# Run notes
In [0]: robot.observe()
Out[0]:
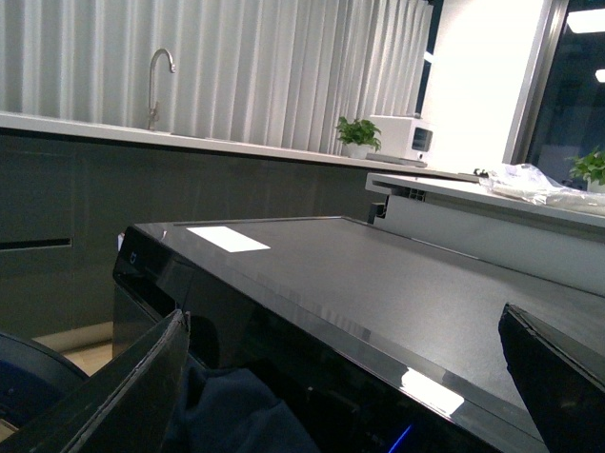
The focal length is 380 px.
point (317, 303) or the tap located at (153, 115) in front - Point (317, 303).
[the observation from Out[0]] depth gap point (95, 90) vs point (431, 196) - 0.838 meters.
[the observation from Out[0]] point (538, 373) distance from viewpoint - 0.084 meters.
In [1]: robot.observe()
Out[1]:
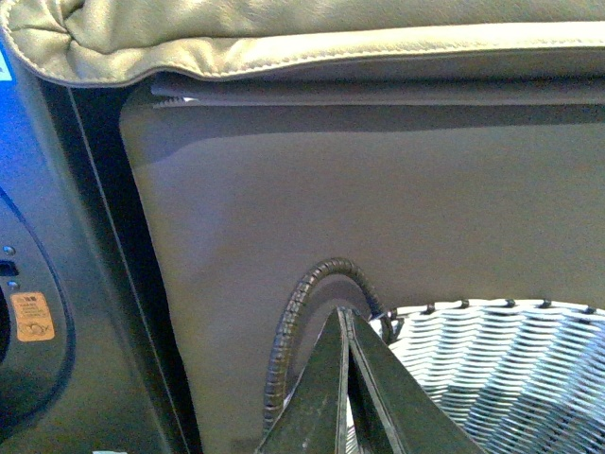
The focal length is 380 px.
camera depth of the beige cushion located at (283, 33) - 0.217 meters.
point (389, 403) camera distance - 0.066 meters.
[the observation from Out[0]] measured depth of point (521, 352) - 0.090 meters.
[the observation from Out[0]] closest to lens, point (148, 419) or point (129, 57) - Point (148, 419).
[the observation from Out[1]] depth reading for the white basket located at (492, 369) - 0.376 meters.
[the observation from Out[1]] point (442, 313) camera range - 0.326 meters.
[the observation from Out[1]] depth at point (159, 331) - 0.373 meters.
